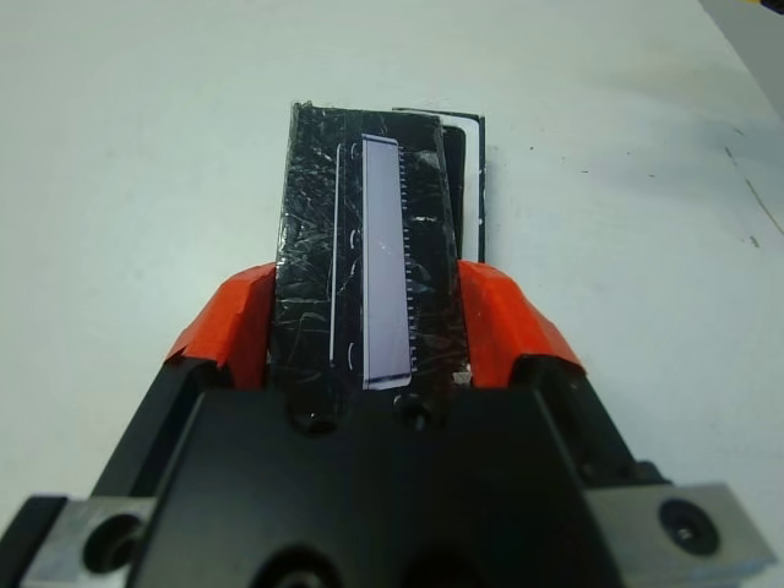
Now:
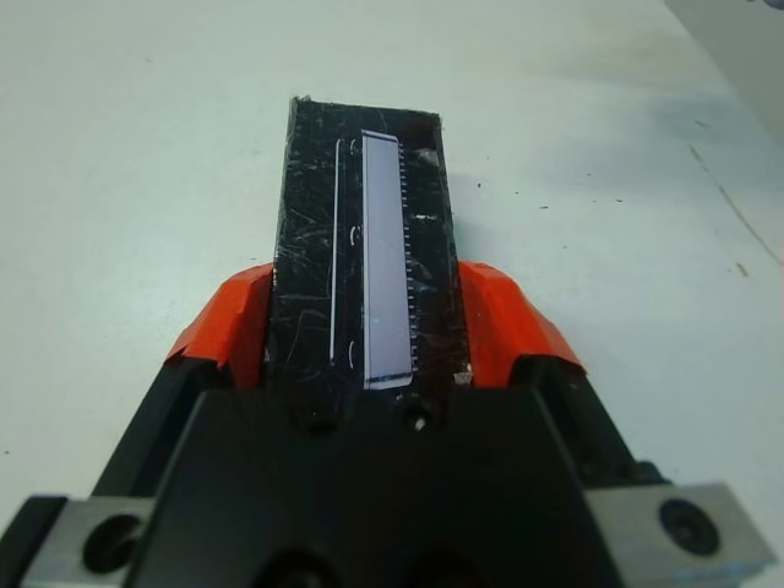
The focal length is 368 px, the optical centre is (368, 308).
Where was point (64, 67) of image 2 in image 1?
[190, 41]
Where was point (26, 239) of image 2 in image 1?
[155, 156]
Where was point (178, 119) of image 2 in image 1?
[277, 88]
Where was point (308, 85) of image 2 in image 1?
[384, 73]
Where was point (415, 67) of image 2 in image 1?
[478, 68]
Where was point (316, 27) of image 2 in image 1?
[397, 30]
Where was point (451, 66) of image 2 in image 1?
[509, 70]
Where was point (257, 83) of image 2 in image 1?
[343, 68]
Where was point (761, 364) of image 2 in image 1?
[752, 329]
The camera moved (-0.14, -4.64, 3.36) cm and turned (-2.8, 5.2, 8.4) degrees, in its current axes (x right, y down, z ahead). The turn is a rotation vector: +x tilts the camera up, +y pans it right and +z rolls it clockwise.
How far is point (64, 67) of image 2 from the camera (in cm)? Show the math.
Match in image 1: (190, 41)
Lens distortion: too large to triangulate
Depth: about 22.9 cm
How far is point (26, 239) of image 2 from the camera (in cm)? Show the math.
Match in image 1: (155, 156)
Lens distortion: small
With the camera's turn undone = (155, 156) rotated by (2.8, -5.2, -8.4) degrees = (79, 163)
Disparity in y = 163 - 239 = -76 px
Pixels from centre = 163 - 308 = -145 px
Depth = (focal length * move down - pixels from centre * move ahead) / disparity = (368 * (-4.64) - (-145) * 3.36) / (-76) = (-1707.52 - (-487.2)) / (-76) = -1220.32 / (-76) = 16.1 cm
